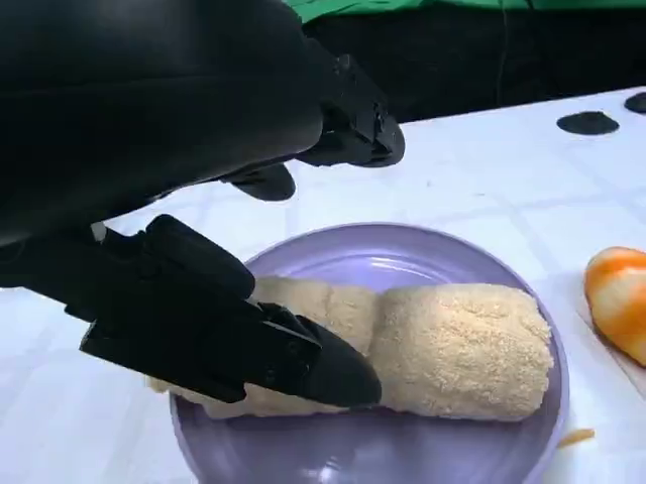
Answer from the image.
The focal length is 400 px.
Going straight from the rolled beige towel near column 454, row 348 to the spot at column 521, row 291 covers 4.3cm.
The segment joining the purple plate near column 466, row 264 and the spot at column 177, row 196 has a length of 31.9cm.
In terms of distance to the camera, between the spot at column 570, row 163 and the spot at column 513, row 331 the larger belongs to the spot at column 570, row 163.
From where the picture was taken, the rolled beige towel near column 454, row 348 is about 15.9cm away.
Checking the purple plate near column 466, row 264 against the spot at column 177, row 196, the farther from the camera turns out to be the spot at column 177, row 196.
By my estimate, the spot at column 346, row 261 is 28.4cm from the camera.
